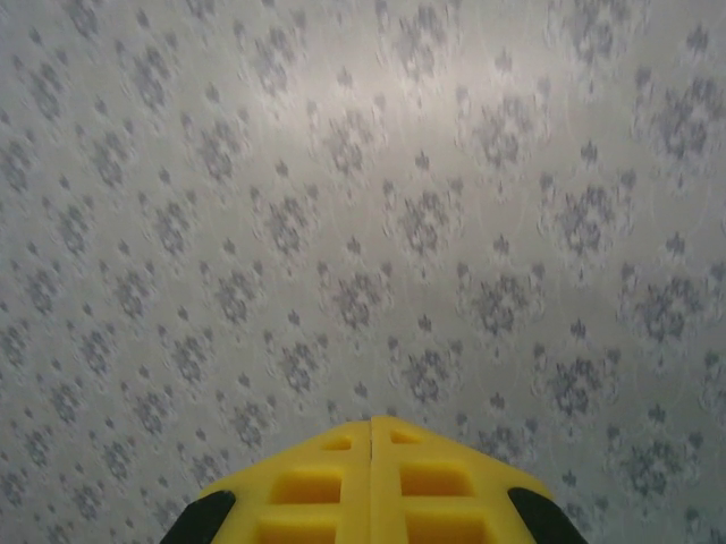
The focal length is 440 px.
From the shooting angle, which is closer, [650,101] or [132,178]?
[650,101]

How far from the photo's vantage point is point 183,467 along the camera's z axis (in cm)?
46.8

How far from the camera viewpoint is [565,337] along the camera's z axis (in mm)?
337

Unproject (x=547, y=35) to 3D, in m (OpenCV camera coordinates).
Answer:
(0.123, -0.160, 0.296)

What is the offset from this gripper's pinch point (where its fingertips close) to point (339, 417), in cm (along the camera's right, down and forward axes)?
(-2.4, 9.7, 31.1)

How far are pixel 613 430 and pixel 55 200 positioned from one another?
545 millimetres

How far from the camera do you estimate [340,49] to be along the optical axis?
33.3 centimetres

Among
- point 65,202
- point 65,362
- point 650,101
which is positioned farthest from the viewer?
point 65,362

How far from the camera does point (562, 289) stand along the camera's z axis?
0.33m

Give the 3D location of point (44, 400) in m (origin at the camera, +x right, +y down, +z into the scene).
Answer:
(-0.365, 0.146, 0.500)

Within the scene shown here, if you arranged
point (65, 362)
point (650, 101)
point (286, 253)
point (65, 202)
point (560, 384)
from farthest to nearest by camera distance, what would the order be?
point (65, 362), point (65, 202), point (286, 253), point (560, 384), point (650, 101)

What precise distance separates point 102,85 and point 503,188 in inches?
14.11

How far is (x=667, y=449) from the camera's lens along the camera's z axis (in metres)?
0.34

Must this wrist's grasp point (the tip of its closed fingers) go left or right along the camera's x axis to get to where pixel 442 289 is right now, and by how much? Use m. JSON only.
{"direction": "right", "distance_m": 0.061}

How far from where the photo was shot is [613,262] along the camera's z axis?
316 millimetres

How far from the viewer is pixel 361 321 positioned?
1.240 feet

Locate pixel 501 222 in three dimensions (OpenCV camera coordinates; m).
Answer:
(0.103, -0.037, 0.330)

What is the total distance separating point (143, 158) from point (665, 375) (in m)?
0.47

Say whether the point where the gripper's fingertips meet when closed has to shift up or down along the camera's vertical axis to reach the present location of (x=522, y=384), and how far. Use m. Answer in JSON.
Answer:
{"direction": "down", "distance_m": 0.055}

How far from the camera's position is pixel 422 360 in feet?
1.22

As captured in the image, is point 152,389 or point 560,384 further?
point 152,389

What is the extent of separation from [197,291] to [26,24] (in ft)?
0.94

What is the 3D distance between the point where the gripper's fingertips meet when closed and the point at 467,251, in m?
0.27

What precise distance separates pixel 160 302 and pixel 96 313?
0.08 m

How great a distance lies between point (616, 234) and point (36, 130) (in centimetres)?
51.7

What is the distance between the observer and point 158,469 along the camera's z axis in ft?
1.57
